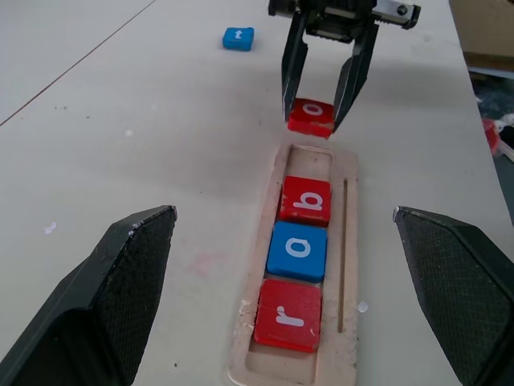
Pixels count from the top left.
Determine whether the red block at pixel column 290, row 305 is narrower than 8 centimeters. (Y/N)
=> Y
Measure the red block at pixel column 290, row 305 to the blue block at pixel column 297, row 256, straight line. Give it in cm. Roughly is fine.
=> approx 3 centimeters
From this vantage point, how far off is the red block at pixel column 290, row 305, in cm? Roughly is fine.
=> The red block at pixel column 290, row 305 sits about 16 centimeters away.
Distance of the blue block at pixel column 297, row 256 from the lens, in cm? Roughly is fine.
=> 18 centimeters or so.
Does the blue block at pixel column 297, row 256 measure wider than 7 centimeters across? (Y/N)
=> N
